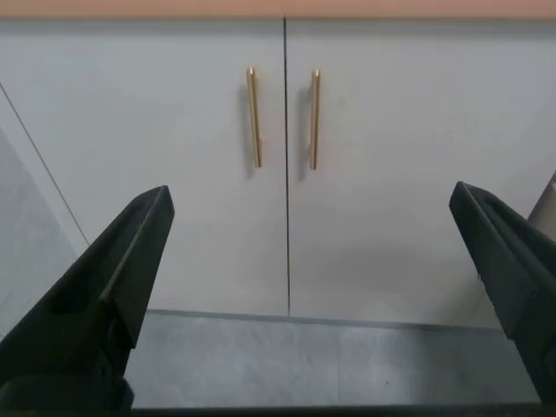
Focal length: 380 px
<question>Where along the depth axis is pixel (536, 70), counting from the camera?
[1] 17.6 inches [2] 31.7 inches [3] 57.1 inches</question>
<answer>[1] 17.6 inches</answer>
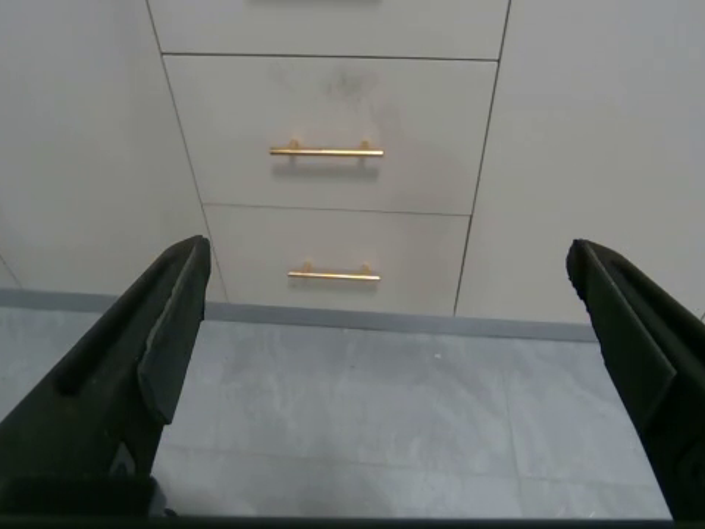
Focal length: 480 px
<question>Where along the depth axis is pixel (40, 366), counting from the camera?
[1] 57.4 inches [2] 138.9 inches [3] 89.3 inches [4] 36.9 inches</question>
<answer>[4] 36.9 inches</answer>
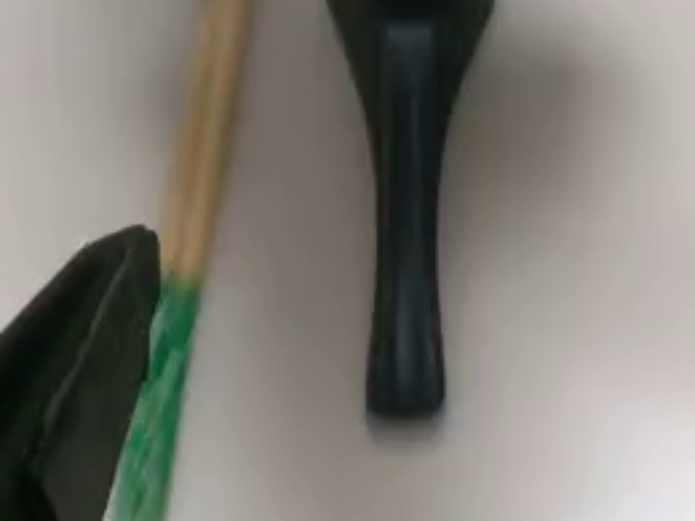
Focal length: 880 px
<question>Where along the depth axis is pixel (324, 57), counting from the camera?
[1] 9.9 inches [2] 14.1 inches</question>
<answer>[1] 9.9 inches</answer>
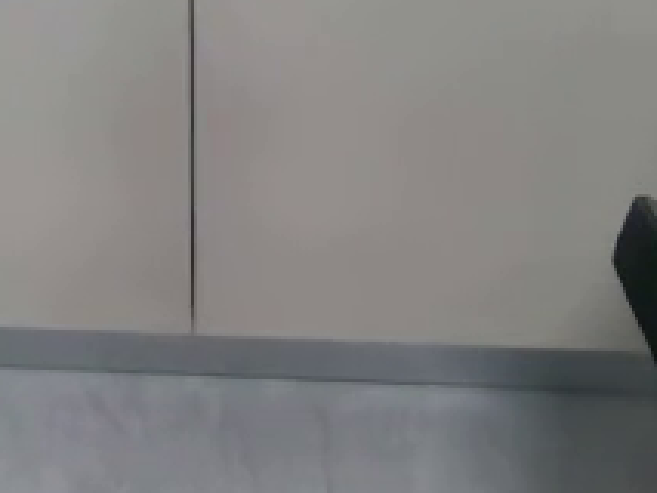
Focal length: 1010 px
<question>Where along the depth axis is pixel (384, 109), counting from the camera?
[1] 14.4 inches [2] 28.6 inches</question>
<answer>[2] 28.6 inches</answer>
